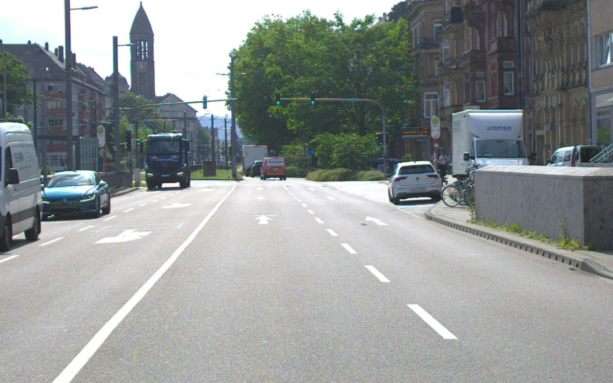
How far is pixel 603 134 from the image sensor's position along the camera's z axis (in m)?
69.0

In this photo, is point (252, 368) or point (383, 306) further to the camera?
point (383, 306)

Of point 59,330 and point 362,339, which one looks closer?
point 362,339

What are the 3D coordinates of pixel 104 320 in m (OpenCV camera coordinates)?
(-2.02, 1.28, 14.10)

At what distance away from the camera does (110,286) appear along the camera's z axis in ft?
60.3

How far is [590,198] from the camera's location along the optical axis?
2353 centimetres

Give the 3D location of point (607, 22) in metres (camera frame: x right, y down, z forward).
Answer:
(14.43, -8.08, 67.42)

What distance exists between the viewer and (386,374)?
10.4m

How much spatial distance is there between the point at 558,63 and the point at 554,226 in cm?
5319

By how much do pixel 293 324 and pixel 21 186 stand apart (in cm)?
1573

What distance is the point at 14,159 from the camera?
29764 mm

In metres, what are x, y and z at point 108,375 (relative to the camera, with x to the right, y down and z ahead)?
(-1.42, 1.32, 10.15)

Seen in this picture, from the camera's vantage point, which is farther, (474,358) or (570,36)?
(570,36)

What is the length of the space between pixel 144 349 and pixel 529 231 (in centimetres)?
1783

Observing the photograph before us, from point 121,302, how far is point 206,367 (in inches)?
211

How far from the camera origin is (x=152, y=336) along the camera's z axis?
12.6 metres

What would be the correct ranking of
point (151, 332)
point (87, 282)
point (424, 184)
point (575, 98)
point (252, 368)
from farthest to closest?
1. point (575, 98)
2. point (424, 184)
3. point (87, 282)
4. point (151, 332)
5. point (252, 368)

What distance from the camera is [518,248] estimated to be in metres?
26.5

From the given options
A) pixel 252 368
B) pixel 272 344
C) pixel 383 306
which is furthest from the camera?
pixel 383 306

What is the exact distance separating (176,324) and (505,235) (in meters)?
16.3

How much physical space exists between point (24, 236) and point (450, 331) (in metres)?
16.2

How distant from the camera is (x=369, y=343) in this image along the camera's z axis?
12.2 metres

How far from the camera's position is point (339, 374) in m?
10.4
